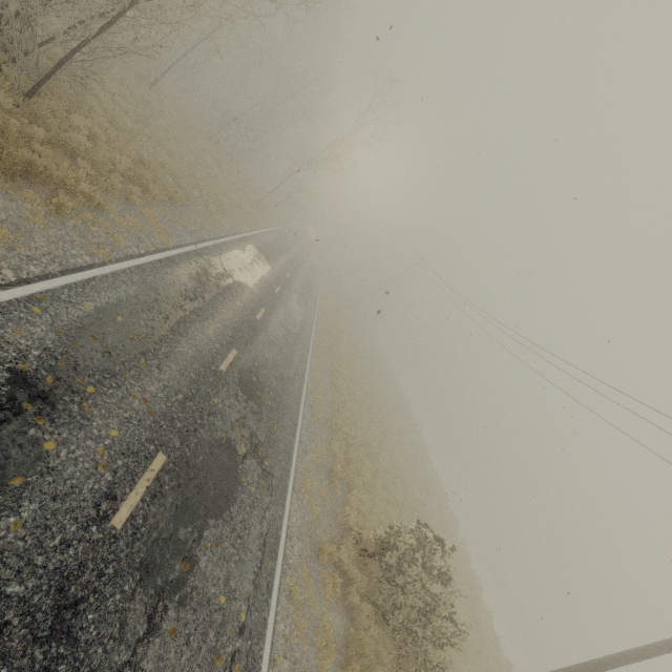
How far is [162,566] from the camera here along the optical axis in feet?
16.6

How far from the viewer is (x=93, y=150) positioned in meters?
9.38

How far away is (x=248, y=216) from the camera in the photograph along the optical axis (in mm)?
24844

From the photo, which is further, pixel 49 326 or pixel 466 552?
pixel 466 552

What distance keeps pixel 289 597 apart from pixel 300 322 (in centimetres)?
1440

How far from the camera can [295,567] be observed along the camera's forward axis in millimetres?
8023

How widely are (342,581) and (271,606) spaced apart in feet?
11.8

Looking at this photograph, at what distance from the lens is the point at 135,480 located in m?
5.45

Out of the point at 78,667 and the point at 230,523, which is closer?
the point at 78,667

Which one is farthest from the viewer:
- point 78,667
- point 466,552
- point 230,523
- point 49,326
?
point 466,552

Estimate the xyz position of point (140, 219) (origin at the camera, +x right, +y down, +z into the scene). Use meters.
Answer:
(-6.32, -3.74, 10.84)

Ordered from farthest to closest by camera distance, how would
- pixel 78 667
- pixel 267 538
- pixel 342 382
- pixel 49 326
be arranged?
pixel 342 382
pixel 267 538
pixel 49 326
pixel 78 667

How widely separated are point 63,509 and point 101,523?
531 millimetres

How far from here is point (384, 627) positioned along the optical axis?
31.3 feet

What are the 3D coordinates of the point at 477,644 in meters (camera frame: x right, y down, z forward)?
(6.29, 13.74, 14.98)

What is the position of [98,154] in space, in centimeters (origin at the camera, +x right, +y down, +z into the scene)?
(-705, -537, 996)

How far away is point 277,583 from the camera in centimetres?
705

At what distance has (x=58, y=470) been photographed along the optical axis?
4570 millimetres

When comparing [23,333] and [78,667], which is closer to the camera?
[78,667]

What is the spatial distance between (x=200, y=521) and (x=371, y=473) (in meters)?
10.4
